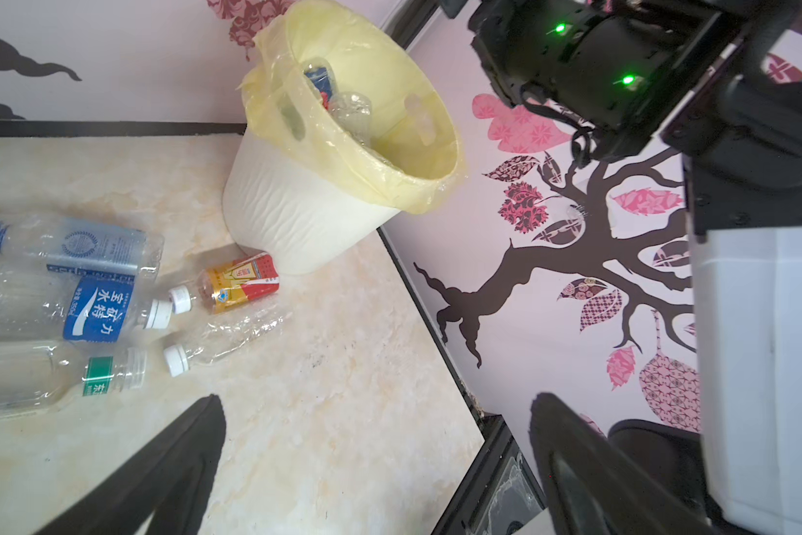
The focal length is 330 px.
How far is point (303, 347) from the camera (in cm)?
50.6
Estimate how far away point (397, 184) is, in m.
0.342
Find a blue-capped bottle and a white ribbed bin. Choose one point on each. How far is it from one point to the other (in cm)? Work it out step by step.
Blue-capped bottle: pixel (59, 244), depth ≈ 33.9 cm
White ribbed bin: pixel (289, 215), depth ≈ 41.5 cm
Gap in the image plane ≈ 22.2 cm
Depth gap = 41.5 - 33.9 = 7.6 cm
Total distance = √(gap in the image plane² + depth gap²) = √(22.2² + 7.6²) = 23.5 cm
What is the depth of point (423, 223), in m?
0.734
